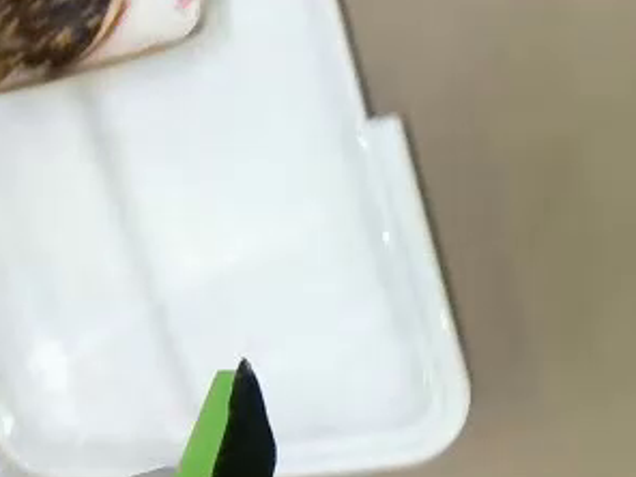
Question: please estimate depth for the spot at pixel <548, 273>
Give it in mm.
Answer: 375

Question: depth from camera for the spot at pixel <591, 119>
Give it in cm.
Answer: 34.4

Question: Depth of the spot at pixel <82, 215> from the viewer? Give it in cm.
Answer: 41.5

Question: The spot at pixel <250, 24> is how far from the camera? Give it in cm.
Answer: 35.9

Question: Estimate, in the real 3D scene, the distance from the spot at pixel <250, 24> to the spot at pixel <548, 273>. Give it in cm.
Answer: 19.0

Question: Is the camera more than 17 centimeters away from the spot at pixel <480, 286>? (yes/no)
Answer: Yes.

